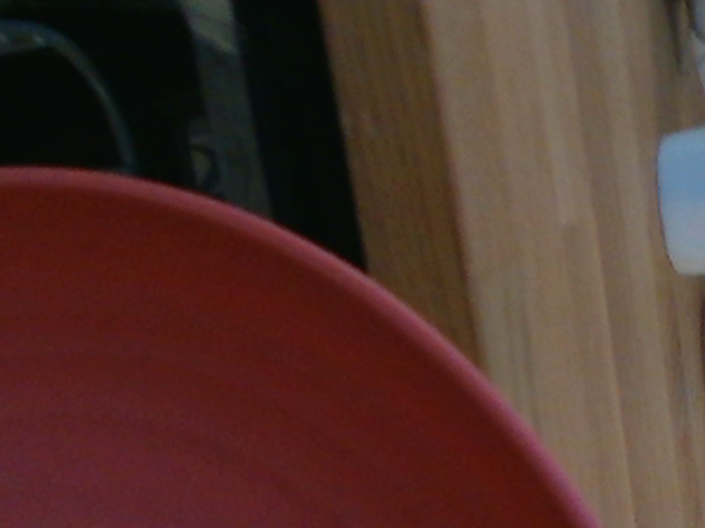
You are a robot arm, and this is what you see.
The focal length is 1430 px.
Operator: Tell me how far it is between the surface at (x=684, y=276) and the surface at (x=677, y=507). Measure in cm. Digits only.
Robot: 12.2
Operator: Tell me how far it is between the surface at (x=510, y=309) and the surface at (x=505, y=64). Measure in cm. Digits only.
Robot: 7.1
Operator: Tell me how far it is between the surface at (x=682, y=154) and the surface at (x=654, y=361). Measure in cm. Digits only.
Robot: 10.9
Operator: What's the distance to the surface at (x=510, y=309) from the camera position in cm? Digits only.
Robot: 37.7
